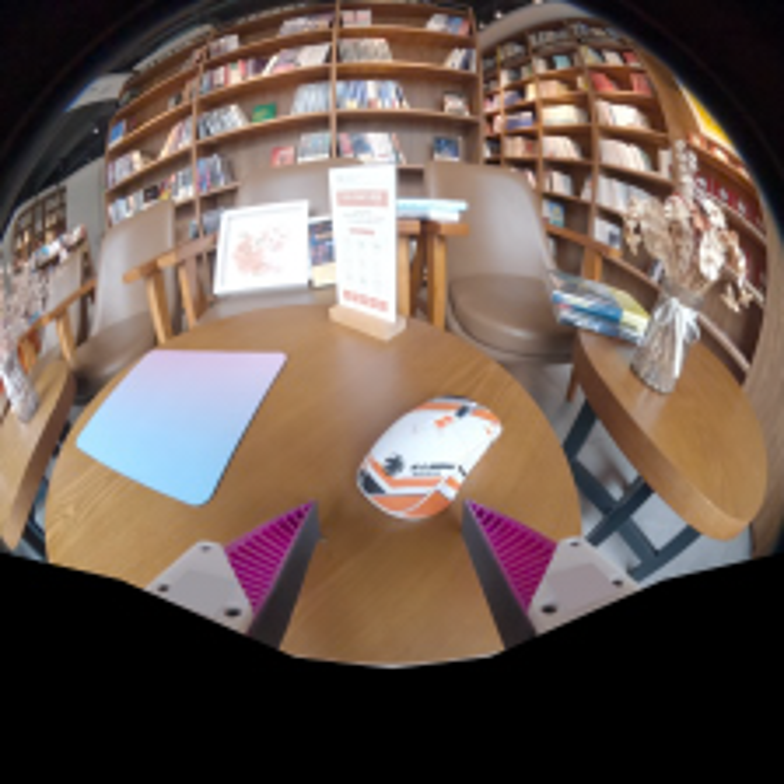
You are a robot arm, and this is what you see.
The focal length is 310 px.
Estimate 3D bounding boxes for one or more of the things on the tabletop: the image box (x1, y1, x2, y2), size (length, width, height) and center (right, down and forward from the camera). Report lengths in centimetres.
1. white orange computer mouse: [357, 396, 500, 518], [11.0, 6.1, 3.3], [2.9, 4.6, 22.1] cm

